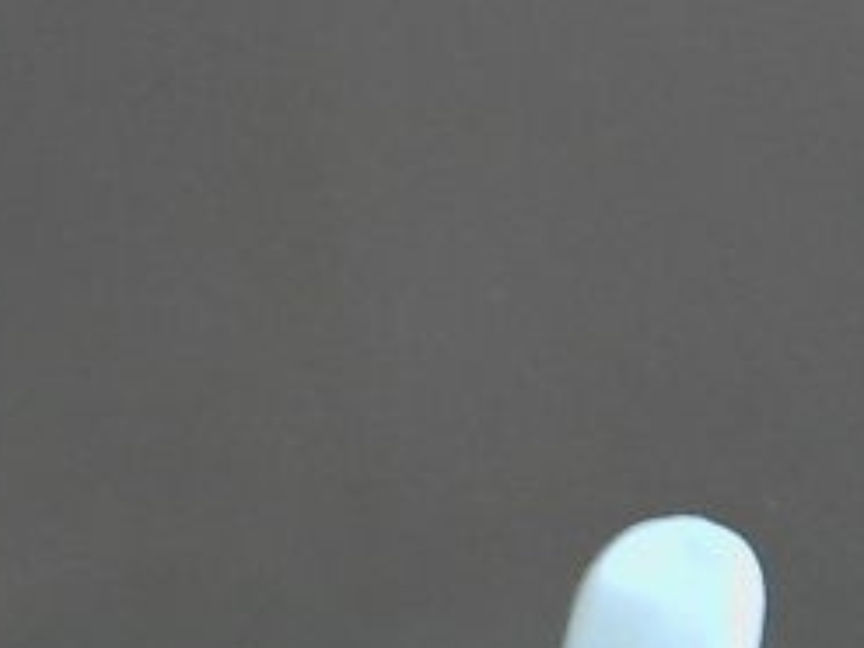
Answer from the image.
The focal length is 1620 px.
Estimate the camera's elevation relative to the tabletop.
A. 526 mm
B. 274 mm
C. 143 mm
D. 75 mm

B

